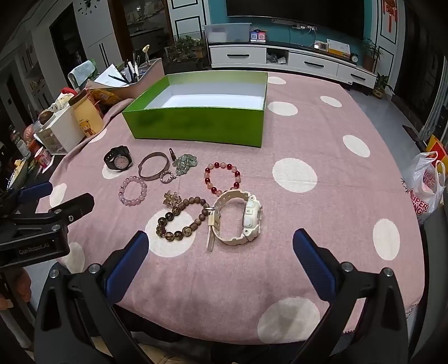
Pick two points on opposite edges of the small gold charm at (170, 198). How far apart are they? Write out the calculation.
True size ≈ 2.5 cm
Edges: (164, 197), (181, 201)
Size in pixels = √((181 - 164)² + (201 - 197)²) = 17 px
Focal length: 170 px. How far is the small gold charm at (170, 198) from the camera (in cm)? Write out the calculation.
Distance from the camera = focal length × true size / size in pixels = 170 × 2.5 / 17 = 25.0 cm
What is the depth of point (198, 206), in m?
0.23
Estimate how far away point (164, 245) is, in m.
0.20
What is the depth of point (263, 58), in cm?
143.8
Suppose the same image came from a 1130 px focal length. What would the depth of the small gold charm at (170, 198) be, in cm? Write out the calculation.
Distance from the camera = focal length × true size / size in pixels = 1130 × 2.5 / 17 = 166.2 cm
